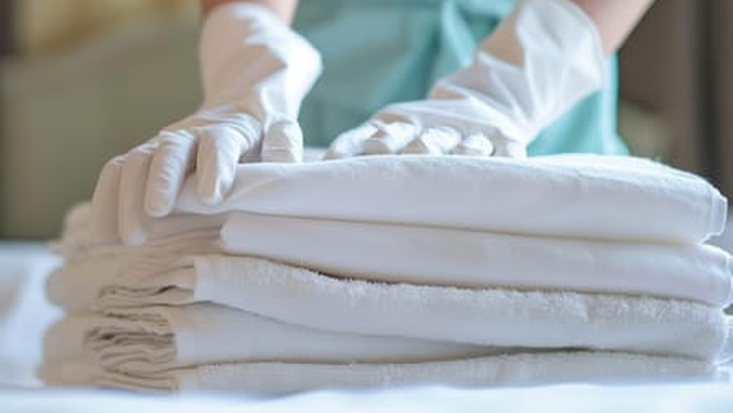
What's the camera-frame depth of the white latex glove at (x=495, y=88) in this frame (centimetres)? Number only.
129.6
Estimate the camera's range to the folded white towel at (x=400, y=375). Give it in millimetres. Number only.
1121
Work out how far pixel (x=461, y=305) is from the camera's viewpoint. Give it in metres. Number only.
1.119
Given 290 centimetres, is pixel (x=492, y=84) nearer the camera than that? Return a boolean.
True
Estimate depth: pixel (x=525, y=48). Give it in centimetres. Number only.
130.5
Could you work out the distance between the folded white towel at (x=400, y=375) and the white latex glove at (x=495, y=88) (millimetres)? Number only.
243
